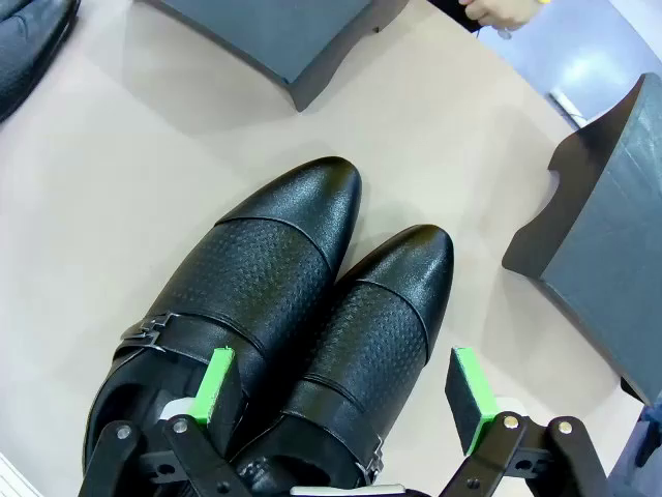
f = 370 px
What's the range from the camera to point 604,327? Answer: The depth of point 604,327 is 0.233 metres.
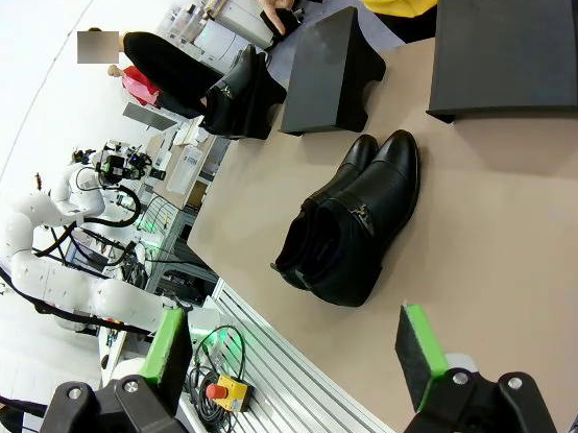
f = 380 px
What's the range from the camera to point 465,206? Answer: The depth of point 465,206 is 0.438 metres.
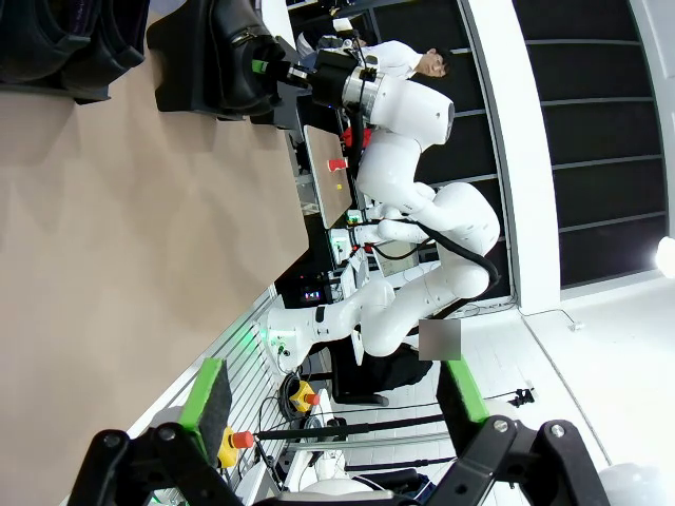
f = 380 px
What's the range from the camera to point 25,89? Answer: The depth of point 25,89 is 0.249 metres.
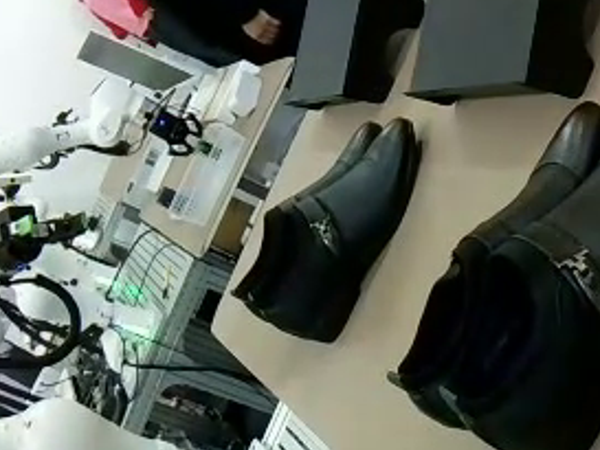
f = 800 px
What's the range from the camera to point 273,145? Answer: The depth of point 273,145 is 2.144 metres.
